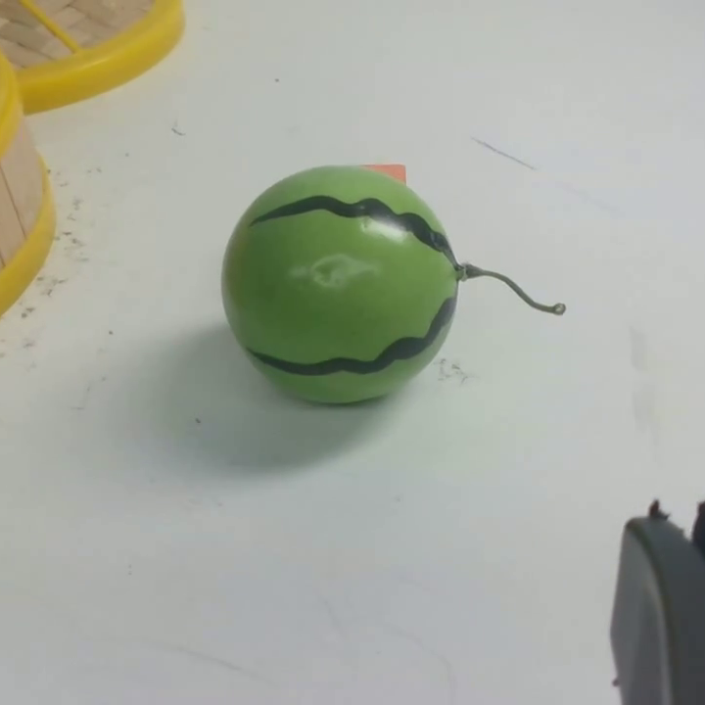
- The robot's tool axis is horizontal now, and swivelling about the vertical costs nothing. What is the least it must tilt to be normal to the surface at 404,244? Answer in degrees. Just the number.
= 44
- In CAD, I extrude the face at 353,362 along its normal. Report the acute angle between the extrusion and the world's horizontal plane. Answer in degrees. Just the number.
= 2
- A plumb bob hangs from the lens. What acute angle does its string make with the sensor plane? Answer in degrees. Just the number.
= 42
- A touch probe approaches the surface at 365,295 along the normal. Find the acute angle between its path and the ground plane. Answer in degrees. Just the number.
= 29
